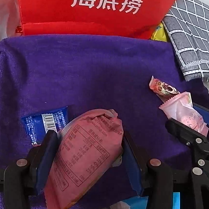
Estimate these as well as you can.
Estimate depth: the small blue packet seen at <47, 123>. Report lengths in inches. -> 6.0 in
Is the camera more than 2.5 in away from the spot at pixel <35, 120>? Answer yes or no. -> yes
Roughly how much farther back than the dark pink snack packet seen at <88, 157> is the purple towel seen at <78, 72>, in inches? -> 4.2 in
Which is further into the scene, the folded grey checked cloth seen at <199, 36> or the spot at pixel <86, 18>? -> the folded grey checked cloth seen at <199, 36>
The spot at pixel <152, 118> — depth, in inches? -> 8.3 in
